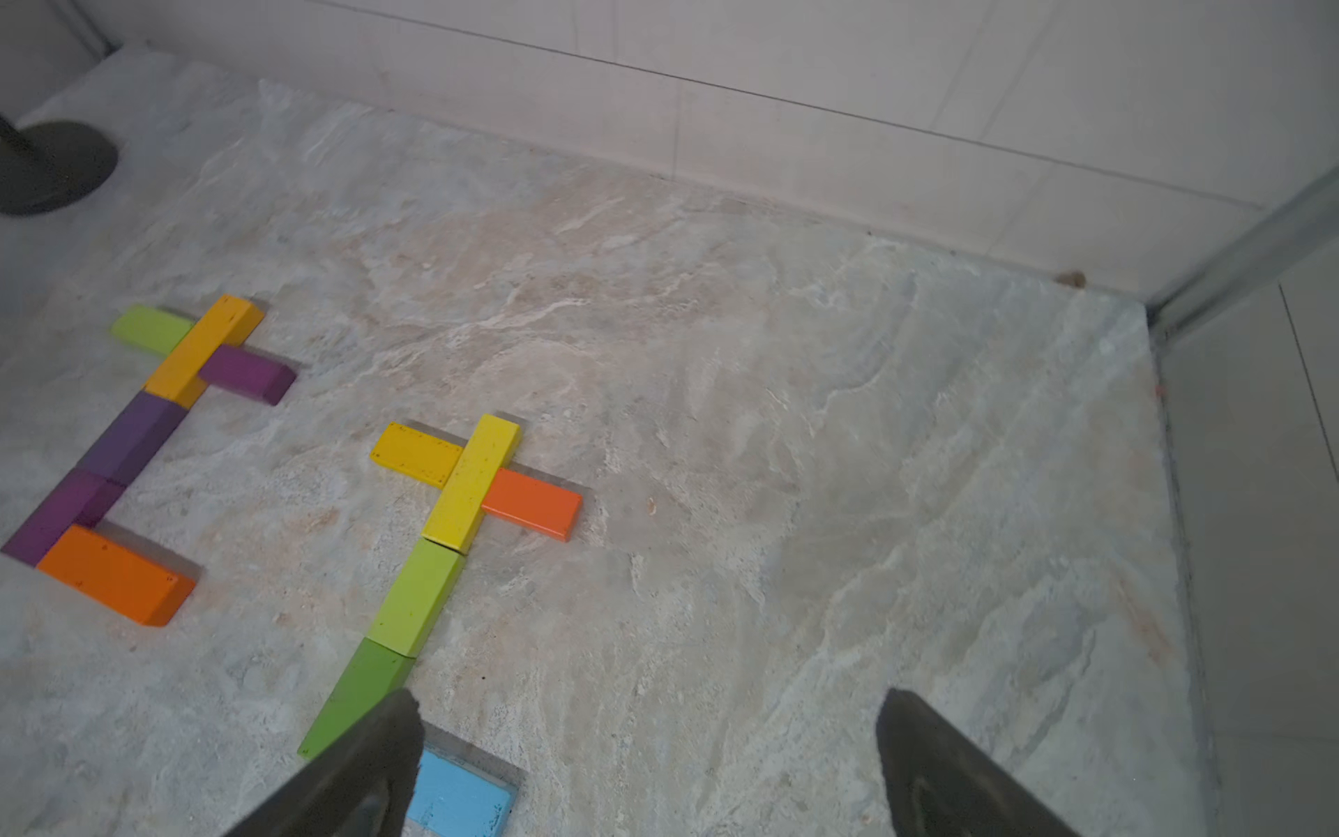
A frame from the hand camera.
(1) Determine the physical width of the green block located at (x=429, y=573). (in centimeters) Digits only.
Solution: 3.4
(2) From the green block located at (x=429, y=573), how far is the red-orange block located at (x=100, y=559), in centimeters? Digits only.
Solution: 21.5
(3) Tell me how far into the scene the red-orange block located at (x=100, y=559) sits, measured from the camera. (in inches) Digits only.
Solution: 11.8
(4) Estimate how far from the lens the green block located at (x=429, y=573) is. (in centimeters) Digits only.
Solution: 29.6
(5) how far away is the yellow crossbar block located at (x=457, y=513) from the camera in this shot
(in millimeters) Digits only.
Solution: 314
